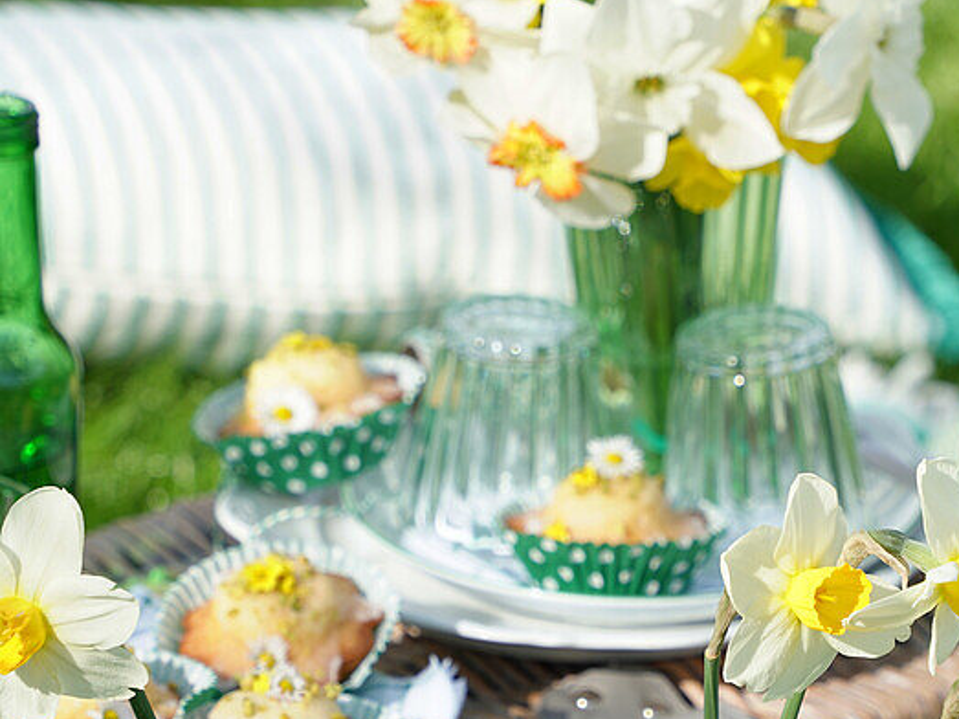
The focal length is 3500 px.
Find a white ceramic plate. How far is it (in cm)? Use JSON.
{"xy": [523, 587], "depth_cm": 142.8}
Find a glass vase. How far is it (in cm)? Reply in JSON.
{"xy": [668, 288], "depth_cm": 146.7}
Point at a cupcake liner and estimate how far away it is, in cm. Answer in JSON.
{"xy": [248, 554], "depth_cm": 141.8}
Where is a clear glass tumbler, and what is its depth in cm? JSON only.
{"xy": [496, 415], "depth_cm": 148.2}
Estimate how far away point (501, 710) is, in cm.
142.4
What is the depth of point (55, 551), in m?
1.036
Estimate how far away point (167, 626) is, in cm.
138.0
